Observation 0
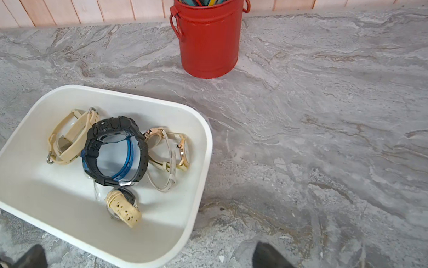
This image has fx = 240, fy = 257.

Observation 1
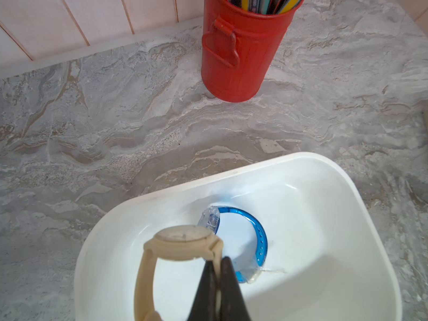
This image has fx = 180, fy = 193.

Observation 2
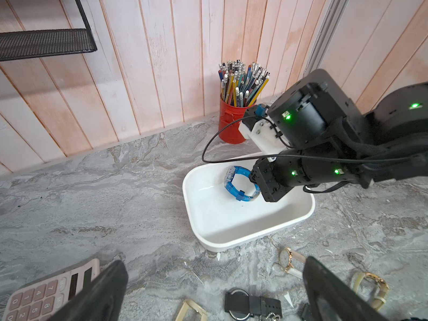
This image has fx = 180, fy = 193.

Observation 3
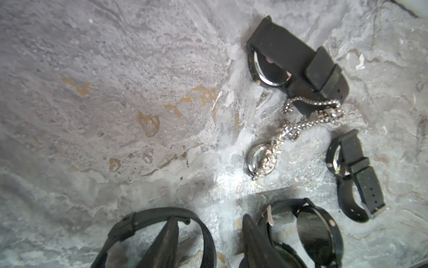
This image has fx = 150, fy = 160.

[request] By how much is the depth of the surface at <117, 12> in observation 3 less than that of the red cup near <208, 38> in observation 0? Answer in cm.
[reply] 23.9 cm.
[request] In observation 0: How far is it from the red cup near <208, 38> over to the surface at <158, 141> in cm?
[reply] Approximately 14.7 cm.
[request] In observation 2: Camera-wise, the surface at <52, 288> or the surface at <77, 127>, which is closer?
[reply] The surface at <52, 288>.
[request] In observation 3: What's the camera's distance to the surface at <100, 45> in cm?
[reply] Approximately 8.6 cm.
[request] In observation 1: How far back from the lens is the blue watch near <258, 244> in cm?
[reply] Approximately 18.5 cm.
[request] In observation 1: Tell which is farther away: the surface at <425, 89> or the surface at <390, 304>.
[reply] The surface at <425, 89>.
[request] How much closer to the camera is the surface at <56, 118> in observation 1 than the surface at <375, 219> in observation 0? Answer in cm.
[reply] 6.5 cm.
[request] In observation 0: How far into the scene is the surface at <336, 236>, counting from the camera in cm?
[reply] Approximately 27.9 cm.
